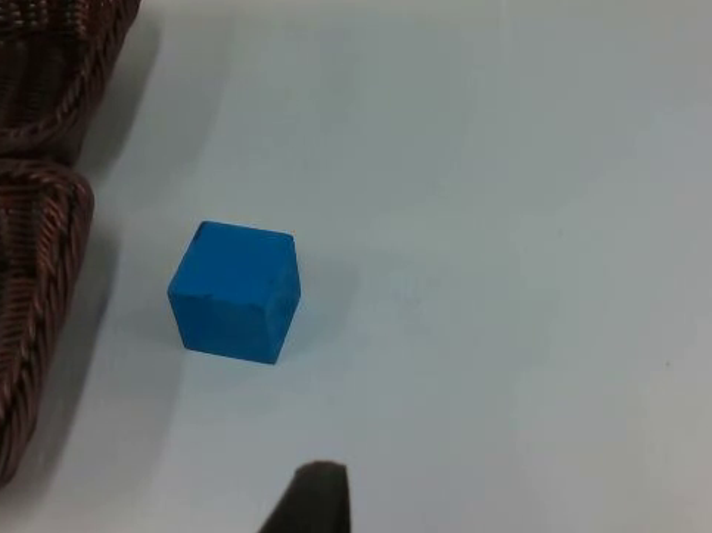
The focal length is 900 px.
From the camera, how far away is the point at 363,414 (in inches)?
17.59

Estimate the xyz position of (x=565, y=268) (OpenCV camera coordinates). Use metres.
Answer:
(0.118, 0.001, 0.503)

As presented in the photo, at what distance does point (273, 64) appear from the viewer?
0.632 meters

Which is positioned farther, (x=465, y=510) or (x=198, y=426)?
(x=198, y=426)

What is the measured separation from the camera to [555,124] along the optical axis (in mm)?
582

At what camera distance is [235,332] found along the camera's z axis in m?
0.453

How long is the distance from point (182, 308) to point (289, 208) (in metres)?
0.118

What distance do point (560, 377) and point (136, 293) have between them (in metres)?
0.235

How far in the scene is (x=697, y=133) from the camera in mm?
572

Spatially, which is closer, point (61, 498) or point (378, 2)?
point (61, 498)

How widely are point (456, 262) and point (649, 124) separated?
0.175m

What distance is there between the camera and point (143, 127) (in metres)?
0.593

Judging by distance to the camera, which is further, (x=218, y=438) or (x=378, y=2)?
(x=378, y=2)

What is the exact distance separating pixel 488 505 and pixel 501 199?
0.200m

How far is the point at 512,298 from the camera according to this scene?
0.491m

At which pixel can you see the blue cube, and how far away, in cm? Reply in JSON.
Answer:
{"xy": [233, 292], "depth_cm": 43.7}

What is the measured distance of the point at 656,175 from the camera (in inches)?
21.59

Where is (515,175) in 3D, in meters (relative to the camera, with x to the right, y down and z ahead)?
(0.098, -0.056, 0.553)
